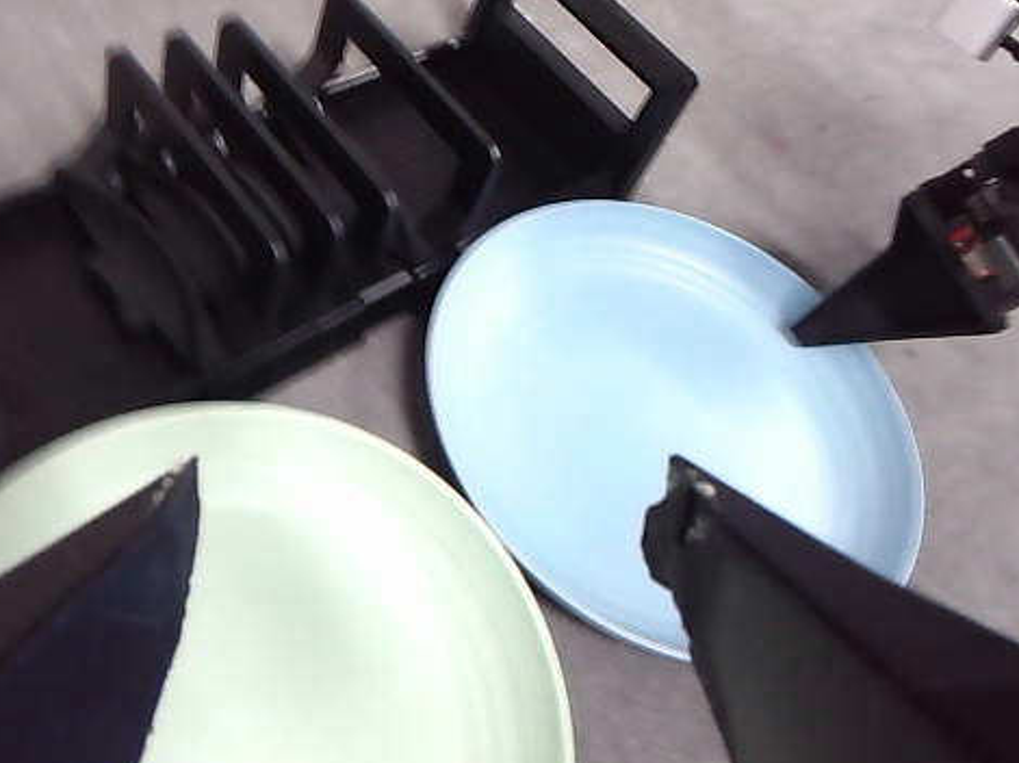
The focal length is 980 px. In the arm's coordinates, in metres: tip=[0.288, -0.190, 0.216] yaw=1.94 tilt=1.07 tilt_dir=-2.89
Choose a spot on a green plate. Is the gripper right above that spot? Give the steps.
Green plate: at (263, 616)
Where the gripper would land: below the image
Offset right in the image ≈ -0.013 m
Offset up in the image ≈ 0.062 m
Image right, in the arm's axes = (cos(yaw), sin(yaw)) = (cos(1.94), sin(1.94)) = (-0.361, 0.933)
Image up, in the arm's axes = (-sin(yaw), cos(yaw)) = (-0.933, -0.361)
Move = offset right × image right + offset up × image up = -0.013 × (-0.361, 0.933) + 0.062 × (-0.933, -0.361) = (-0.053, -0.035) m
Target = tip + move = (0.288, -0.190) + (-0.053, -0.035) = (0.235, -0.225) m
Distance to move = √((-0.053)² + (-0.035)²) = 0.064 m
Lined up (within 0.02 m)? 0.064 ≥ 0.02, so no
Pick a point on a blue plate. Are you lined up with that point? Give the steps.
Blue plate: at (664, 412)
Where the gripper would land: below the image
Offset right in the image ≈ 0.141 m
Offset up in the image ≈ 0.159 m
Image right, in the arm's axes = (cos(yaw), sin(yaw)) = (cos(1.94), sin(1.94)) = (-0.361, 0.933)
Image up, in the arm's axes = (-sin(yaw), cos(yaw)) = (-0.933, -0.361)
Move = offset right × image right + offset up × image up = 0.141 × (-0.361, 0.933) + 0.159 × (-0.933, -0.361) = (-0.199, 0.074) m
Target = tip + move = (0.288, -0.190) + (-0.199, 0.074) = (0.089, -0.116) m
Distance to move = √((-0.199)² + 0.074²) = 0.212 m
Lined up (within 0.02 m)? 0.212 ≥ 0.02, so no
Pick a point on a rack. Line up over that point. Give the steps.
Rack: at (263, 207)
Where the gripper would land: below the image
Offset right in the image ≈ -0.032 m
Offset up in the image ≈ 0.175 m
Image right, in the arm's axes = (cos(yaw), sin(yaw)) = (cos(1.94), sin(1.94)) = (-0.361, 0.933)
Image up, in the arm's axes = (-sin(yaw), cos(yaw)) = (-0.933, -0.361)
Move = offset right × image right + offset up × image up = -0.032 × (-0.361, 0.933) + 0.175 × (-0.933, -0.361) = (-0.152, -0.093) m
Target = tip + move = (0.288, -0.190) + (-0.152, -0.093) = (0.136, -0.283) m
Distance to move = √((-0.152)² + (-0.093)²) = 0.178 m
Lined up before the move (within 0.02 m)? 0.178 ≥ 0.02, so no
